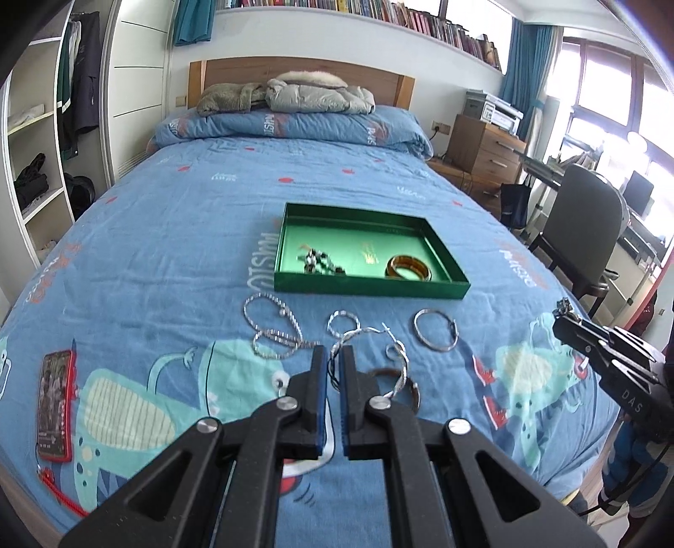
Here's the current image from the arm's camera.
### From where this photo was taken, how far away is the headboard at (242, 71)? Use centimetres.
Approximately 119.1 cm

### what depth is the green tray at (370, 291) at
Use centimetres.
Approximately 35.9 cm

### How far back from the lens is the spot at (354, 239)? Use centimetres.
Approximately 47.2 cm

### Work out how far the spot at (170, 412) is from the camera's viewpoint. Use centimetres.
Approximately 20.5 cm

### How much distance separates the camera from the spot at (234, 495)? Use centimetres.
Approximately 3.8 cm

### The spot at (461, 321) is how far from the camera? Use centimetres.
Approximately 35.3 cm

